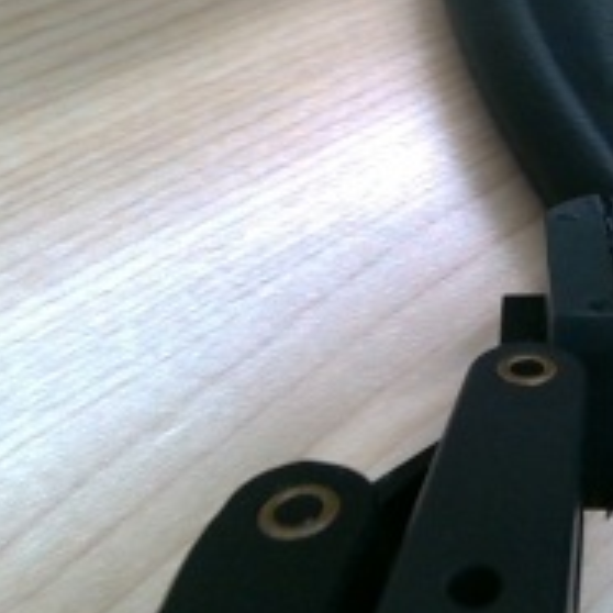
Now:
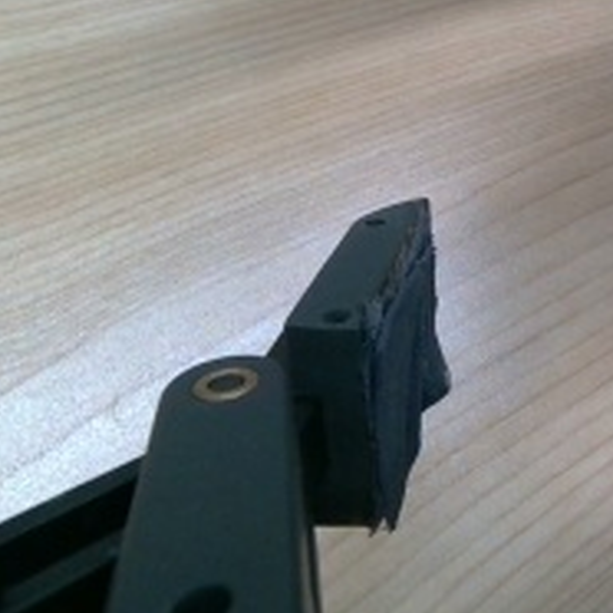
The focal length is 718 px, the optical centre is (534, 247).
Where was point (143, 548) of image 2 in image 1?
on the gripper
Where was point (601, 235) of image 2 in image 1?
hidden
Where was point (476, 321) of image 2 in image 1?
hidden
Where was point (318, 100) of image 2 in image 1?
[26, 192]
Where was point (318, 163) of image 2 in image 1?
[30, 305]
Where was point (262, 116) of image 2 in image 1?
out of view
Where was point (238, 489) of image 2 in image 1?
on the gripper
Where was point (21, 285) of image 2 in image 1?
out of view
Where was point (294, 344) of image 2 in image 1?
on the gripper
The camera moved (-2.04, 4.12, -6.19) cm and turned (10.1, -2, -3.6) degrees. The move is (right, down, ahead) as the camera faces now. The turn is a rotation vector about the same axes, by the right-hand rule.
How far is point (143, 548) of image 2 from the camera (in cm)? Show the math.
Match in image 1: it moves with the camera, so can't triangulate
Depth ~ 5.0 cm
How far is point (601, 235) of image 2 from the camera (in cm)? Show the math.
Match in image 1: hidden, so can't triangulate
Depth ~ 17.7 cm
